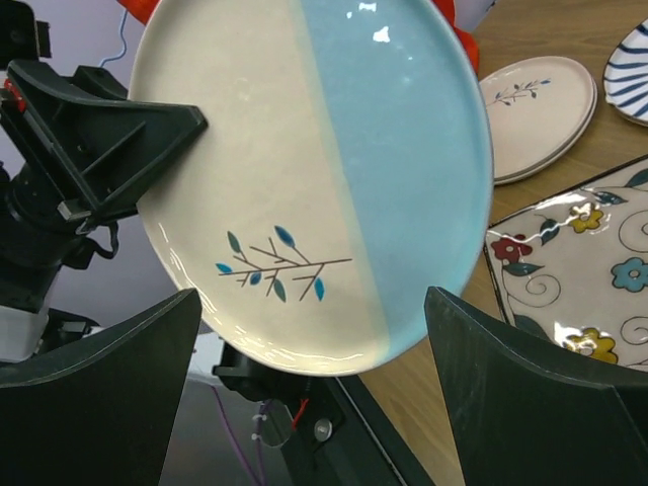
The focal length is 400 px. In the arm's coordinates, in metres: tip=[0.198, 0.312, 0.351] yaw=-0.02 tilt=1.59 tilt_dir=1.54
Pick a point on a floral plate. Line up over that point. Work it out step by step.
Floral plate: at (568, 257)
Where the gripper would land: (399, 353)
Error right in the picture ≈ 0.071 m
Error up in the picture ≈ 0.180 m
Picture right, in the arm's axes = (cos(yaw), sin(yaw)) = (cos(-0.02), sin(-0.02)) = (1.000, -0.020)
Picture up, in the arm's axes = (-sin(yaw), cos(yaw)) = (0.020, 1.000)
Move = error right × picture right + error up × picture up = 0.071 × (1.000, -0.020) + 0.180 × (0.020, 1.000) = (0.075, 0.179) m
New position = tip + move = (0.198, 0.312) + (0.075, 0.179) = (0.273, 0.491) m
Distance to move = √(0.075² + 0.179²) = 0.194 m
Lined up already (within 0.02 m)? 0.194 ≥ 0.02, so no
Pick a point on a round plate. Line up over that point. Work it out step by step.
Round plate: at (329, 197)
Where the gripper would land: (399, 353)
Error right in the picture ≈ 0.006 m (measured parallel to the ground, though from here the point appears left of the landing spot)
Error up in the picture ≈ 0.054 m
Picture right, in the arm's axes = (cos(yaw), sin(yaw)) = (cos(-0.02), sin(-0.02)) = (1.000, -0.020)
Picture up, in the arm's axes = (-sin(yaw), cos(yaw)) = (0.020, 1.000)
Move = error right × picture right + error up × picture up = 0.006 × (1.000, -0.020) + 0.054 × (0.020, 1.000) = (0.007, 0.054) m
New position = tip + move = (0.198, 0.312) + (0.007, 0.054) = (0.205, 0.366) m
Distance to move = √(0.007² + 0.054²) = 0.054 m
Lined up already (within 0.02 m)? 0.054 ≥ 0.02, so no
